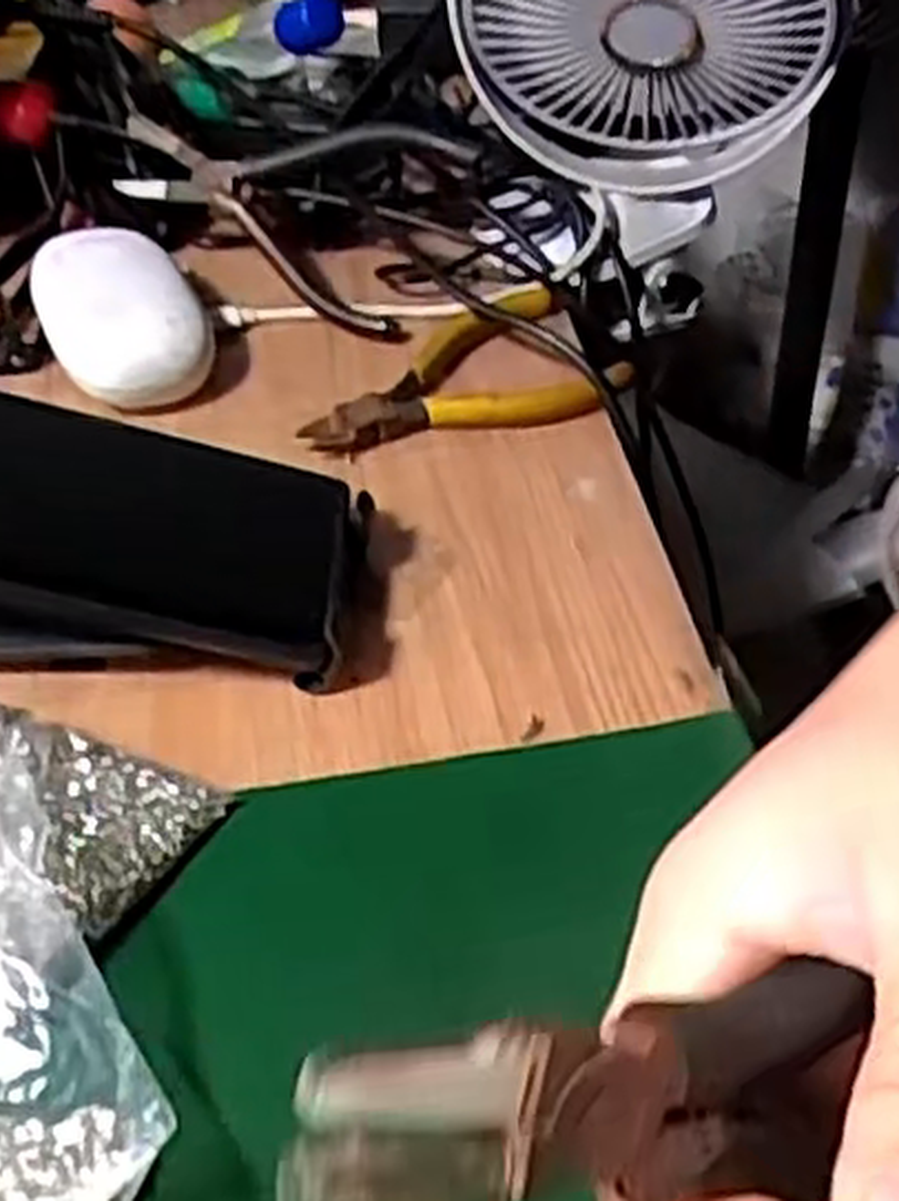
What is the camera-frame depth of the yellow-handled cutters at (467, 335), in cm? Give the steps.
Edge pixels: (301, 440), (622, 361)
True size parallel to the image plane ≈ 12.1 cm
Size in pixels = √((622 - 301)² + (440 - 361)²) = 331 px
Focal length ≈ 1350 px
Depth = focal length · true size / size in pixels = 1350 · 12.1 / 331 = 49.4 cm
